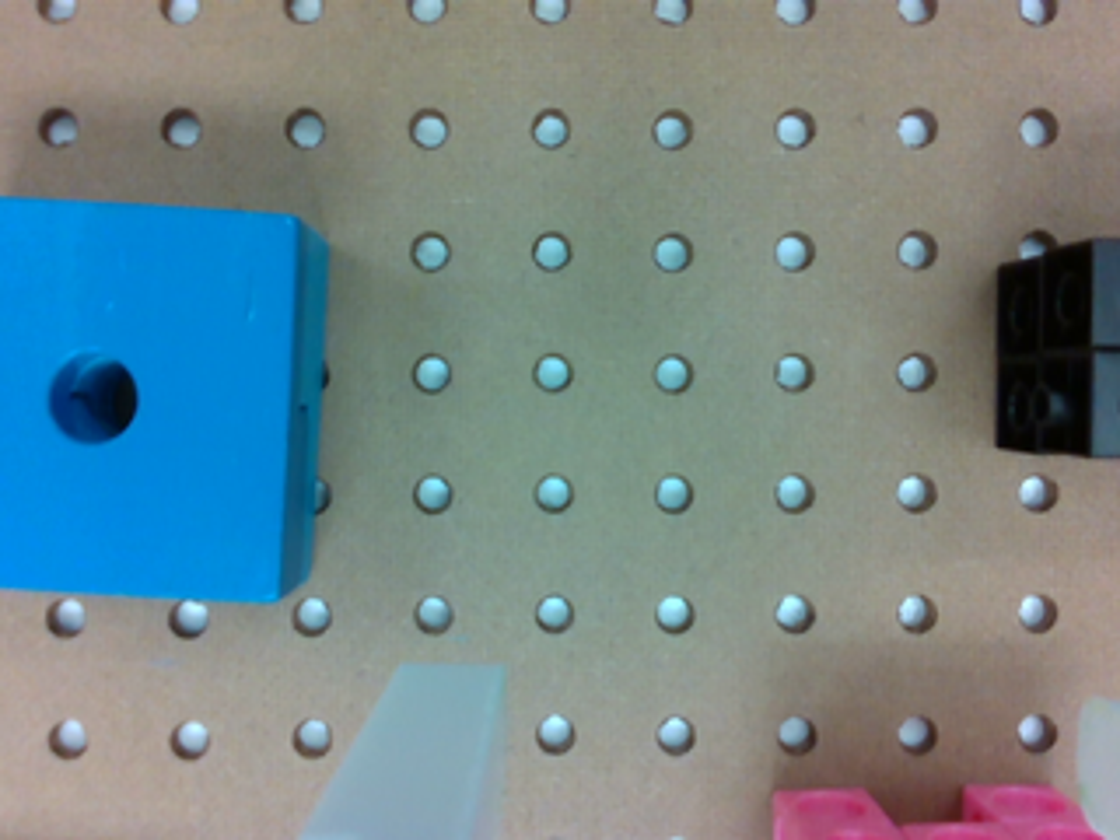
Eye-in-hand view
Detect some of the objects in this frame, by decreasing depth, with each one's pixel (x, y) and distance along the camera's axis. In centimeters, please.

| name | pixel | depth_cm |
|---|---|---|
| pink block | [1037, 806] | 21.9 |
| black plastic block | [1020, 285] | 21.6 |
| blue block | [162, 369] | 19.4 |
| black plastic block | [1079, 295] | 19.3 |

